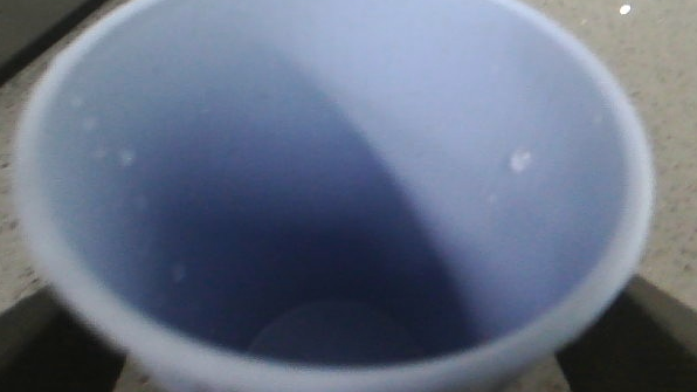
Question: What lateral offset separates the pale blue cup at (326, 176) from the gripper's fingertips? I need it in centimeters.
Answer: 0.7 cm to the left

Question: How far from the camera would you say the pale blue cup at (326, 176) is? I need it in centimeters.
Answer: 13.4 cm

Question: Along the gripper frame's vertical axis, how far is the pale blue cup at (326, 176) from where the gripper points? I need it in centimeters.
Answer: 1.3 cm up

